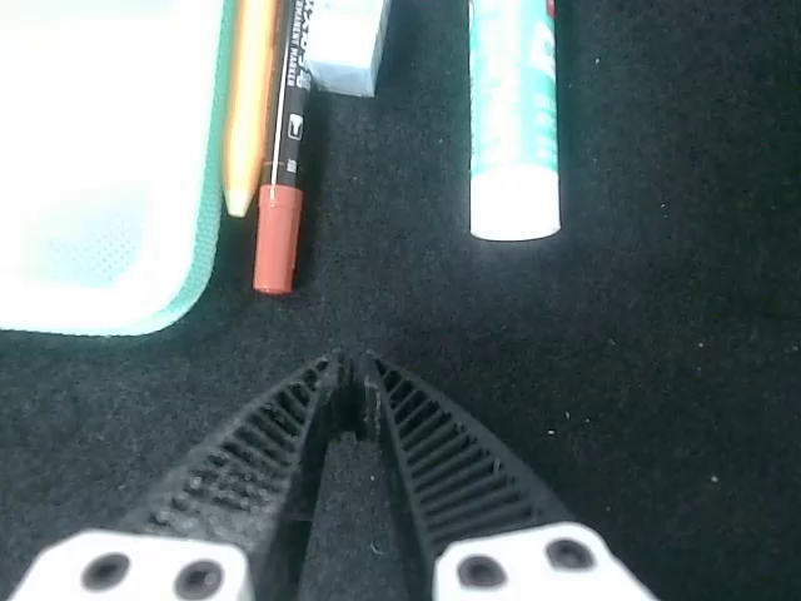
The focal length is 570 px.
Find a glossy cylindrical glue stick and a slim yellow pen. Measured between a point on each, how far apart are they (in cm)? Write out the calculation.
Glossy cylindrical glue stick: pixel (513, 127), depth: about 13.3 cm
Slim yellow pen: pixel (247, 113), depth: about 14.4 cm
Offset in the image plane: about 6.6 cm
Depth offset = 14.4 - 13.3 = 1.1 cm
Straight-line distance = sqrt(offset in the image plane^2 + depth offset^2) = sqrt(6.6^2 + 1.1^2) = 6.7 cm
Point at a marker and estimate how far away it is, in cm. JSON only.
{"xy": [278, 226], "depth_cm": 14.6}
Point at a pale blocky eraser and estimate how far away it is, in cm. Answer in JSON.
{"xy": [346, 44], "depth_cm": 14.3}
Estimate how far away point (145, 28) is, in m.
0.154
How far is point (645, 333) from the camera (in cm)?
15.0
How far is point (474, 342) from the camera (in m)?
0.152
